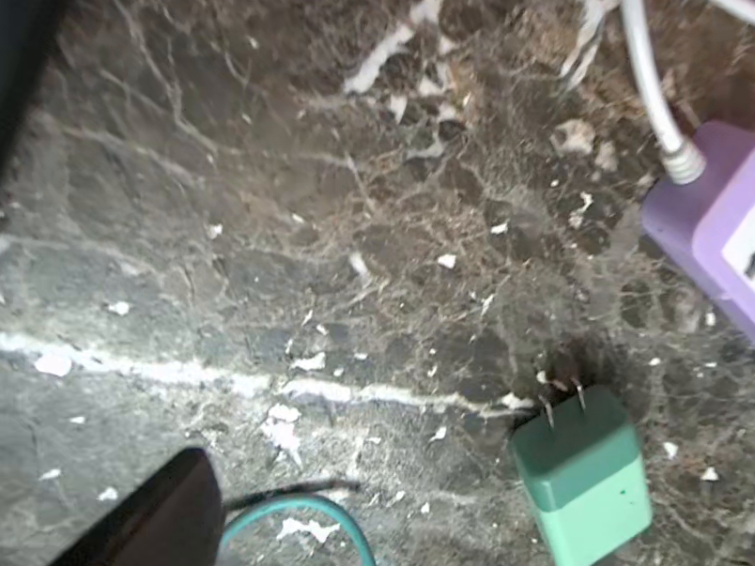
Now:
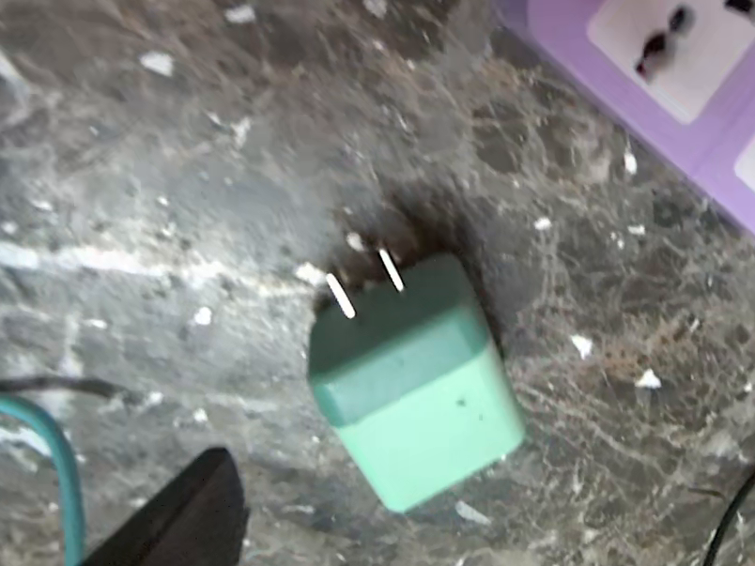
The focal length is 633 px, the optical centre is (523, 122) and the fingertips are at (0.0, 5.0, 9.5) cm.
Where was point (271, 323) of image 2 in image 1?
[482, 437]
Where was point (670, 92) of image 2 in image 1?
out of view
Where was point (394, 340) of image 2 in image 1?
[591, 447]
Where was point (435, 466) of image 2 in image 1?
[599, 541]
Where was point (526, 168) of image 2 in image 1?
[649, 324]
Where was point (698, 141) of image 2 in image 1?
out of view
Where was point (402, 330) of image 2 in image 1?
[596, 439]
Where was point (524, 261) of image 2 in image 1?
[641, 388]
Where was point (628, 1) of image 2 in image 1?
[744, 235]
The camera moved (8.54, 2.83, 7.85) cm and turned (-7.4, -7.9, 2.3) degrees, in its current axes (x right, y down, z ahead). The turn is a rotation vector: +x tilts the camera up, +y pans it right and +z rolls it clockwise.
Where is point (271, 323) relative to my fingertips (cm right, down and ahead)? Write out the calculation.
Match in image 1: (482, 437)
Lens distortion: small
Without the rotation = (482, 437) rotated by (7.4, 7.9, -2.3) degrees = (580, 341)
Disparity in x = 580 - 271 = 309 px
Pixels from centre = 580 - 523 = 57 px
Depth = (focal length * move right - pixels from centre * move ahead) / disparity = (633 * 8.54 - 57 * 7.85) / 309 = (5405.82 - 447.45) / 309 = 4958.37 / 309 = 16.0 cm
Right of the camera: about -6.4 cm
Down from the camera: about 4.8 cm
Offset = (right, down, depth) - fingertips = (-6.4, 4.8, 16.0) - (0.0, 5.0, 9.5) = (-6.4, -0.2, 6.5) cm
If I closed now, would that point be between the fingertips? no
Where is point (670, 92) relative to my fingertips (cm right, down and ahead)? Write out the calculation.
Match in image 1: out of view, so can't triangulate
Depth: about 13.9 cm
Right of the camera = (x - centre x) * depth / focal length = (670 - 523) * 13.9 / 633 = 3.2 cm
Down from the camera = (y - centre y) * depth / focal length = (92 - 122) * 13.9 / 633 = -0.7 cm
Offset = (right, down, depth) - fingertips = (3.2, -0.7, 13.9) - (0.0, 5.0, 9.5) = (3.2, -5.7, 4.4) cm
If I closed now, would that point be between the fingertips? no
